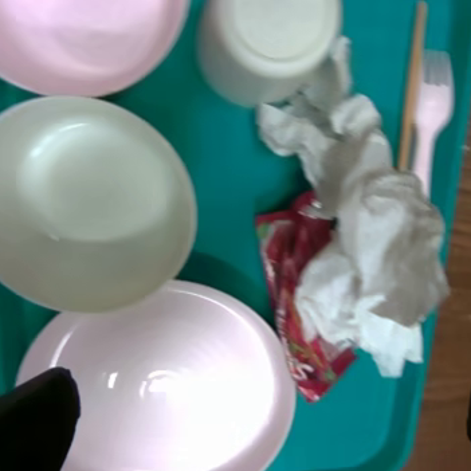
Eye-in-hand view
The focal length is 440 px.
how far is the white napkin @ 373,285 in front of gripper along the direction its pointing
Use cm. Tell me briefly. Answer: Looking down the gripper's axis, the fingertips are behind the white napkin @ 373,285 by 13.8 cm.
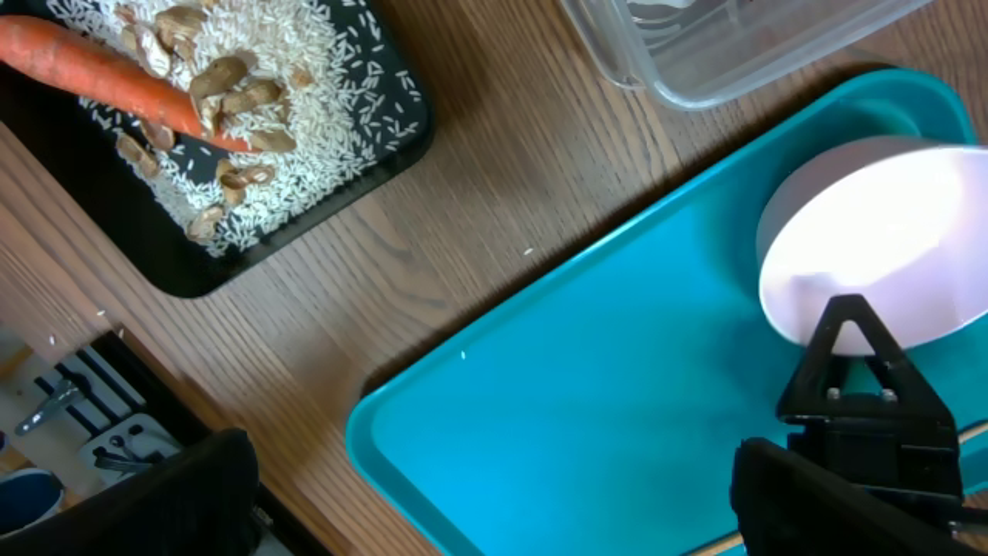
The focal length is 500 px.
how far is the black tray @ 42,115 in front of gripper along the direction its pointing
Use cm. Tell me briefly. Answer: Looking down the gripper's axis, the fingertips are behind the black tray @ 42,115 by 21.3 cm.
